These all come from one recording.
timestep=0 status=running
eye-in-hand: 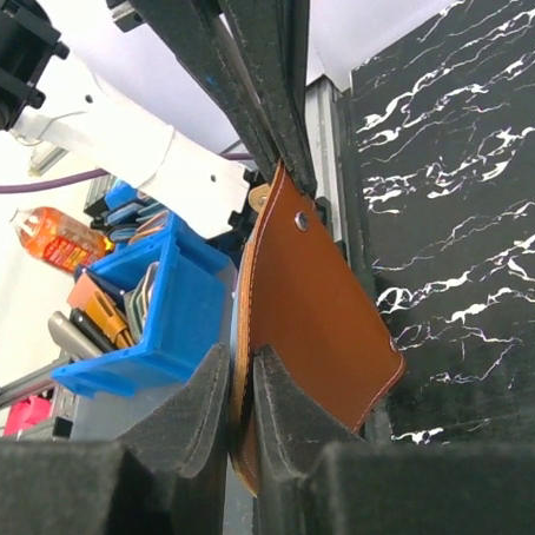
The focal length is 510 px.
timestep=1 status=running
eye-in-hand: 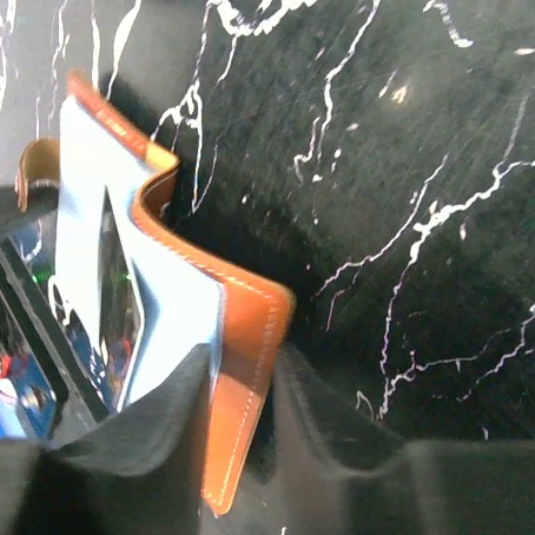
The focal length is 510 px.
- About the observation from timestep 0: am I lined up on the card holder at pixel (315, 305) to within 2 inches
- Yes
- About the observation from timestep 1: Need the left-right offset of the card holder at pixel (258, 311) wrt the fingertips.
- My estimate is 0.2 inches right.
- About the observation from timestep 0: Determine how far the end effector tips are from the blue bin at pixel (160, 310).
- The blue bin at pixel (160, 310) is 16.9 inches away.
